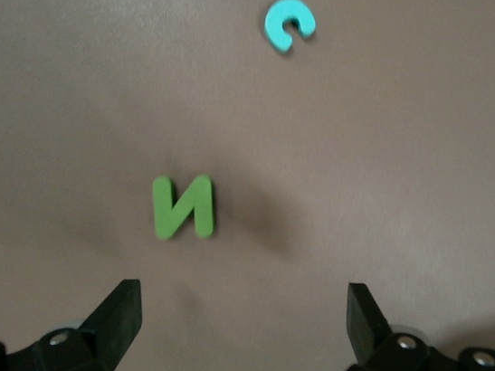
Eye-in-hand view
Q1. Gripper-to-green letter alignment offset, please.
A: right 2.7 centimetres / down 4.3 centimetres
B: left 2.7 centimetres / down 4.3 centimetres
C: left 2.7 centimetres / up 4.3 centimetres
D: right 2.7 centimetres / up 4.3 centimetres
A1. C

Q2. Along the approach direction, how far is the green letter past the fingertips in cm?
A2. 2.2 centimetres

